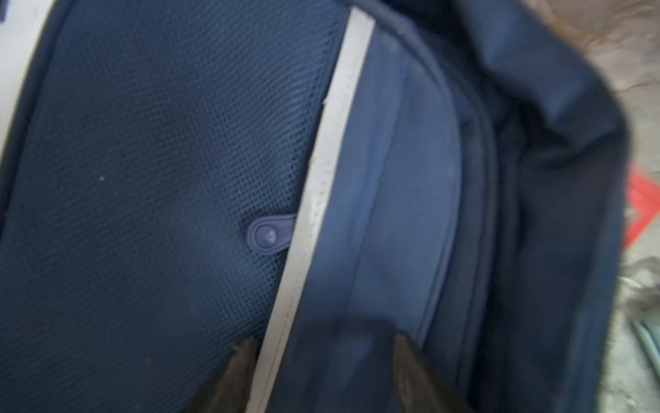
Distance the end effector must still advance to draw even with the bag located at <404, 139> (mm)? No need to be exact. Don't use digits.
=> twenty-five millimetres
If the jaws kept going straight ahead, would they pass within 50 millimetres of the bag located at <404, 139>? Reply YES or NO.
=> NO
